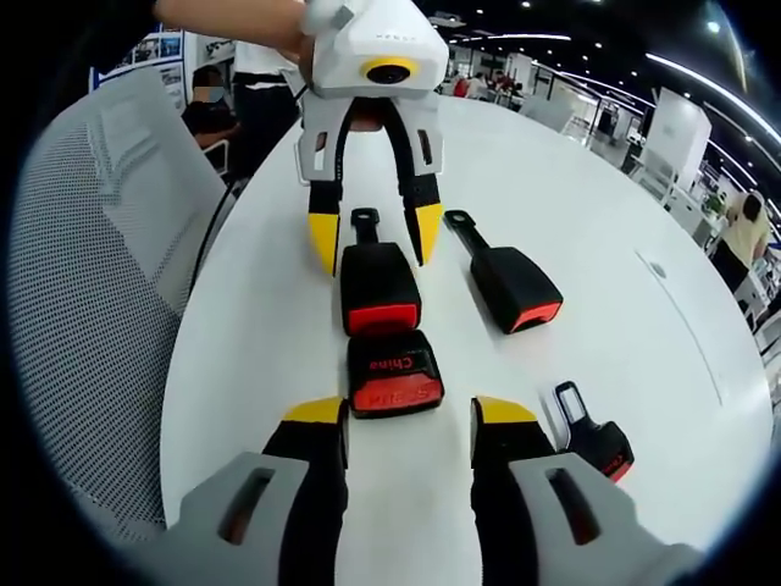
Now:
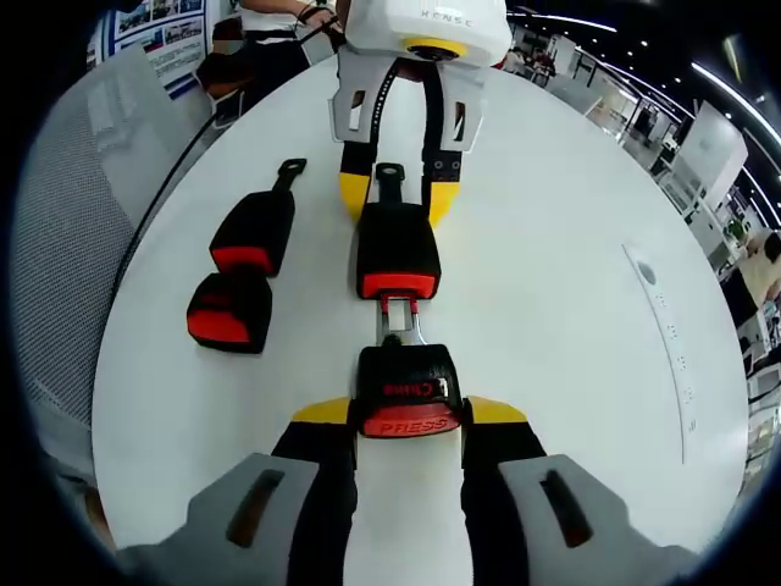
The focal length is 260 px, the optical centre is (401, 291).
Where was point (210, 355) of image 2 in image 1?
[371, 427]
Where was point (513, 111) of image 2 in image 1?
[513, 145]
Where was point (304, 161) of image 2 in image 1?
[376, 212]
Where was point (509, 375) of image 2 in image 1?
[606, 370]
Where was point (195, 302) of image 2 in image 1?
[363, 372]
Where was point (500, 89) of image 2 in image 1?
[490, 122]
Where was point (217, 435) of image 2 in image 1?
[410, 504]
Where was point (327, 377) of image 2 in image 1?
hidden
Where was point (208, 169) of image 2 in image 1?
[251, 218]
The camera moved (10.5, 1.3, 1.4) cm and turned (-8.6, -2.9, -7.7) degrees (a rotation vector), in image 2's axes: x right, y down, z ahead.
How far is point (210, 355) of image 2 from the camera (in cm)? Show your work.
In image 1: (371, 427)
Lens distortion: too large to triangulate
Estimated depth ≈ 13.2 cm
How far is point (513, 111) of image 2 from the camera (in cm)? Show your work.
In image 1: (513, 145)
Lens distortion: too large to triangulate
Estimated depth ≈ 46.1 cm
